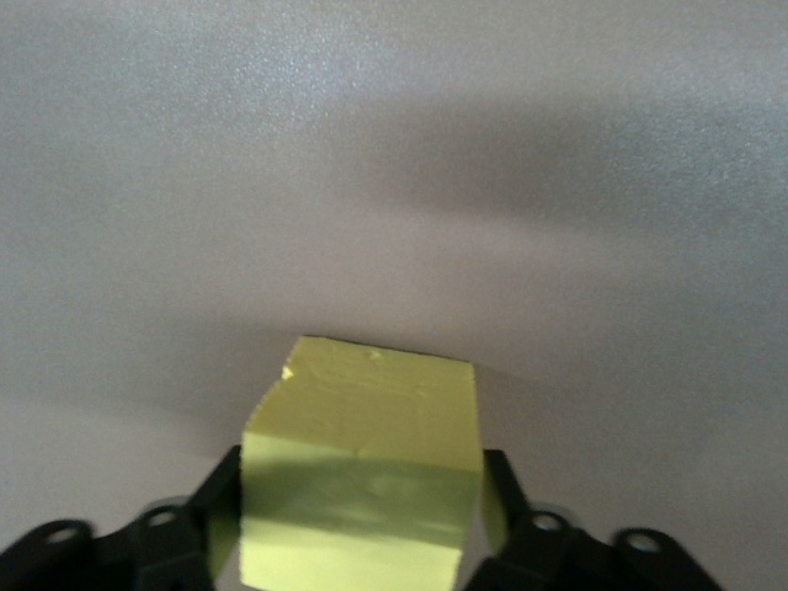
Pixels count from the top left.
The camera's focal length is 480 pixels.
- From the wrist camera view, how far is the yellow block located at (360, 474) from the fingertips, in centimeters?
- Close to 4.5 centimeters.
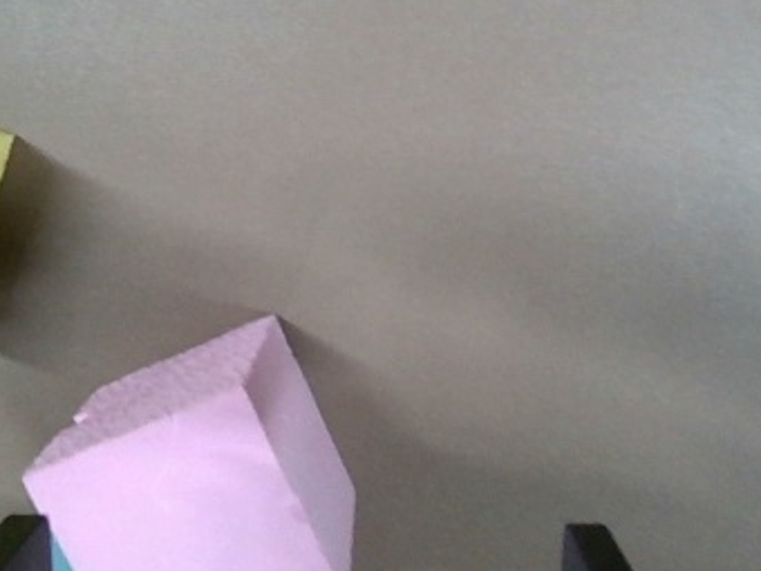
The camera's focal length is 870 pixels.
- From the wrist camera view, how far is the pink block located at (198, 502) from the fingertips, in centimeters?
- Close to 5.0 centimeters.
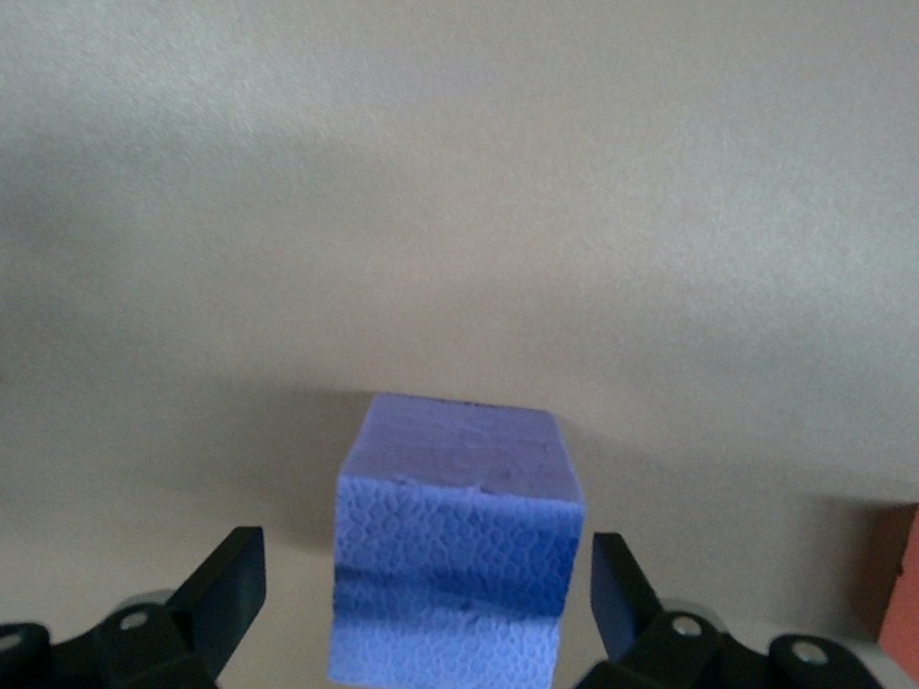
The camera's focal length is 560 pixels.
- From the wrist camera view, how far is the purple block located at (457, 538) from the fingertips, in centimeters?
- Close to 4.1 centimeters.
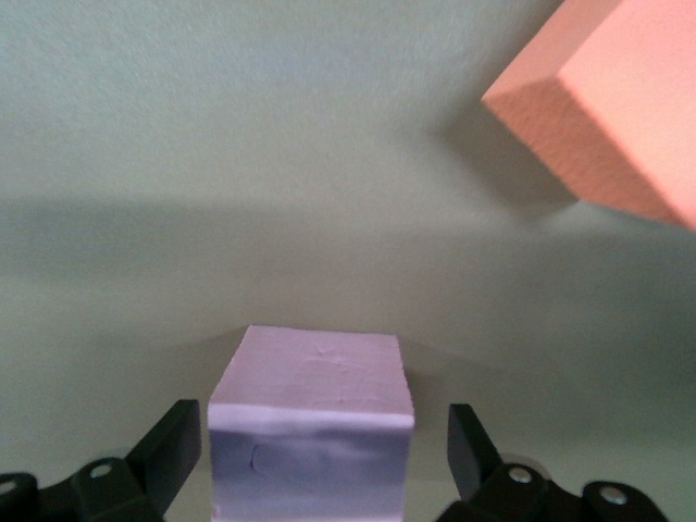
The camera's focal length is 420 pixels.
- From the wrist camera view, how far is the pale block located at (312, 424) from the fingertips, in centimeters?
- Close to 4.1 centimeters.
